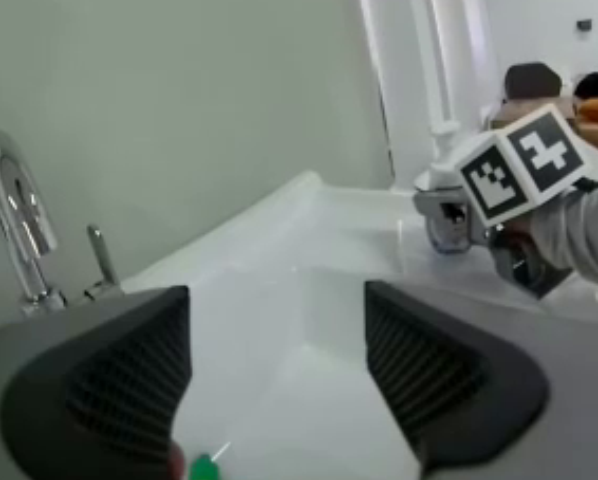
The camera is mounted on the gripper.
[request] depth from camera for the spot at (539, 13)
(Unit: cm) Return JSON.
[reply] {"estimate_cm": 253.5}
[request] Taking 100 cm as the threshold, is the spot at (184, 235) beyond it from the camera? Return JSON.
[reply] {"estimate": false}
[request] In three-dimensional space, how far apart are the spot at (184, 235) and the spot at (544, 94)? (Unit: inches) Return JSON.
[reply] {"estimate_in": 96.0}
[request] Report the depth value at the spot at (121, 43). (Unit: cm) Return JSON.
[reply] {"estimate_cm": 40.7}
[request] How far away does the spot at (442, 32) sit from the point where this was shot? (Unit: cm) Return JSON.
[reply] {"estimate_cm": 160.2}
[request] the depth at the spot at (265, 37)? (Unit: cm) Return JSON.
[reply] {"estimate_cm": 64.5}
